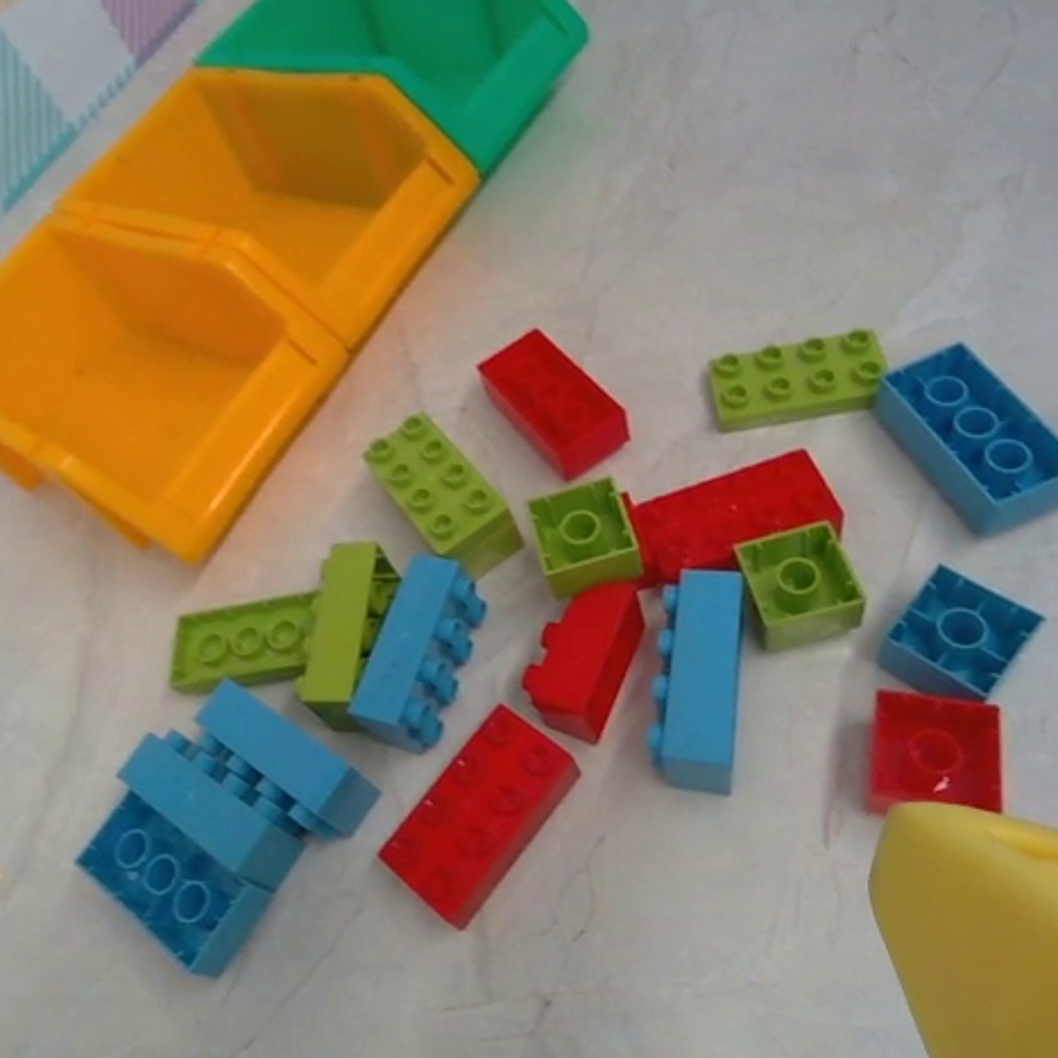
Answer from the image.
Query: Would sliding the blue brick located at x=406, y=683 a little rightward in the image bring it nearer to the blue lego located at x=975, y=440?
Result: Yes
Query: Would the centre of the photo get closer to the lime brick located at x=821, y=377 if the lime brick located at x=821, y=377 were nudged slightly rightward?
Result: No
Query: If you covered the right half of this photo with your hand, would most of the lime brick located at x=821, y=377 still be visible?
Result: No
Query: After a 180-degree roll of the camera about its lens axis, is the blue lego located at x=975, y=440 pictured to the left or right of the blue brick located at x=406, y=683?
Result: Left
